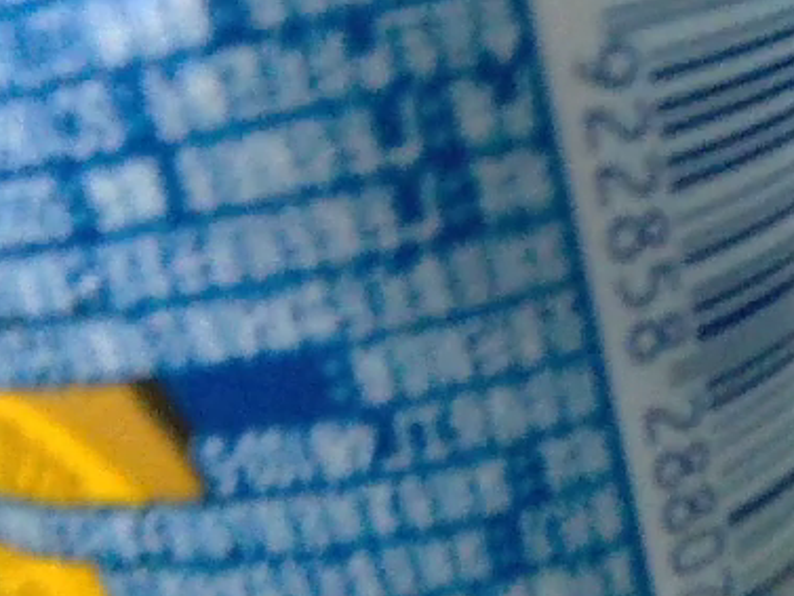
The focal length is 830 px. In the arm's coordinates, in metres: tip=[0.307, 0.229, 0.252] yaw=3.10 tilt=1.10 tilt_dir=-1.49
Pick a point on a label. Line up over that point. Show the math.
Label: at (356, 236)
Spot straight below the gripper: (518, 529)
Gap right in the picture ≈ 0.004 m
Gap up in the picture ≈ 0.002 m
Picture right, in the arm's axes = (cos(yaw), sin(yaw)) = (cos(3.10), sin(3.10)) = (-0.999, 0.042)
Picture up, in the arm's axes = (-sin(yaw), cos(yaw)) = (-0.042, -0.999)
Move = gap right × picture right + gap up × picture up = 0.004 × (-0.999, 0.042) + 0.002 × (-0.042, -0.999) = (-0.004, -0.002) m
New position = tip + move = (0.307, 0.229) + (-0.004, -0.002) = (0.303, 0.227) m
Length of the move = √((-0.004)² + (-0.002)²) = 0.004 m
Lined up before moving (within 0.02 m)? 0.004 < 0.02, so yes
